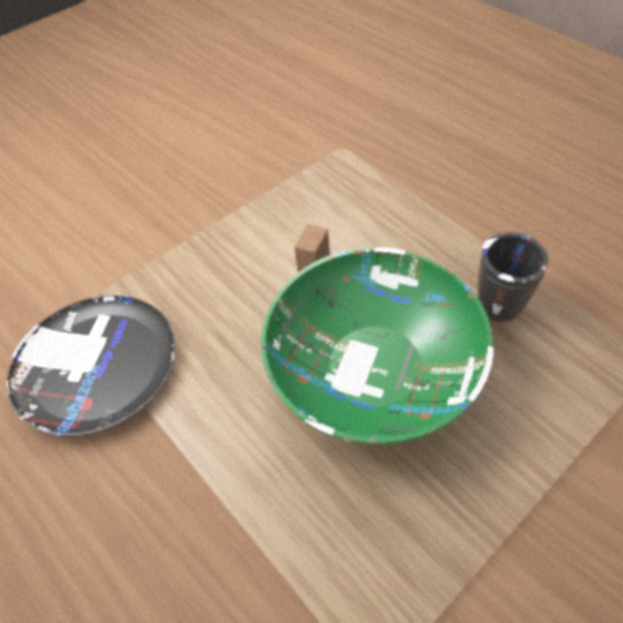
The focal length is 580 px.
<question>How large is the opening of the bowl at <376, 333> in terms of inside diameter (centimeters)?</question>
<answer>17</answer>
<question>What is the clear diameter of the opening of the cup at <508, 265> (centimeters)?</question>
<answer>5</answer>
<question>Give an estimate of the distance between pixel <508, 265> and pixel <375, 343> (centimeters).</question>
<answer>13</answer>
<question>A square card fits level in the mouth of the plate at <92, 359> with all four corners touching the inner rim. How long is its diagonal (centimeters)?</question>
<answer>13</answer>
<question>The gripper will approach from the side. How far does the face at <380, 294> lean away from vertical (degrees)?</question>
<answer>55</answer>
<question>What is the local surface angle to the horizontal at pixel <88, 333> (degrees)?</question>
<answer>0</answer>
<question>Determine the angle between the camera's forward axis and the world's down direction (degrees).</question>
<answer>36</answer>
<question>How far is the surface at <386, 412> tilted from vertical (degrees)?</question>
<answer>63</answer>
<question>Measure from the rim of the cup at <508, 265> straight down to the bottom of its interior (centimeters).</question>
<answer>6</answer>
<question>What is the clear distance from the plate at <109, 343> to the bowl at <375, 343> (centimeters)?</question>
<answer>8</answer>
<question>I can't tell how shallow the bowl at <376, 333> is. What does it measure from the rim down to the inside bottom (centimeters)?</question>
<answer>5</answer>
